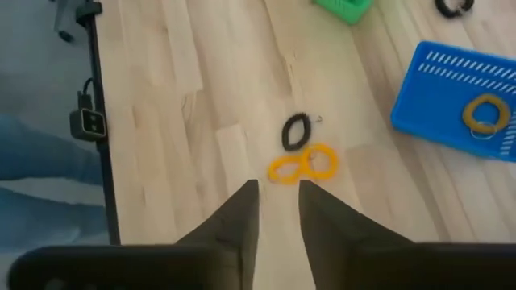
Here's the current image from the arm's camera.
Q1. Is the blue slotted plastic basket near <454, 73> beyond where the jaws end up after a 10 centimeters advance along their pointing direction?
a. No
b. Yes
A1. b

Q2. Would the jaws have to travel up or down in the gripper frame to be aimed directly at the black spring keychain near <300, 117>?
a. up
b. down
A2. b

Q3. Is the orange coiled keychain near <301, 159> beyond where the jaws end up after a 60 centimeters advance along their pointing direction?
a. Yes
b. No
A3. b

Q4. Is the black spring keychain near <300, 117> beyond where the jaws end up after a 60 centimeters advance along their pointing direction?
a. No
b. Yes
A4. a

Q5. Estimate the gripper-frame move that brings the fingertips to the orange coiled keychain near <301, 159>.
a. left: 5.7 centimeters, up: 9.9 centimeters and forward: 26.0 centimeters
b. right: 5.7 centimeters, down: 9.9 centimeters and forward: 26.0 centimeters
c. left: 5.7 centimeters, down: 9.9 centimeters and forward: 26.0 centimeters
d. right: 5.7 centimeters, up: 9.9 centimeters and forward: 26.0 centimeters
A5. b

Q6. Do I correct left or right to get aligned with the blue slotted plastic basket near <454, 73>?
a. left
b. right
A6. b

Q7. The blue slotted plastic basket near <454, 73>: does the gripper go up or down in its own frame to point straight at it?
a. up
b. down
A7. a

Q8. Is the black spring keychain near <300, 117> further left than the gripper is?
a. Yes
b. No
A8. b

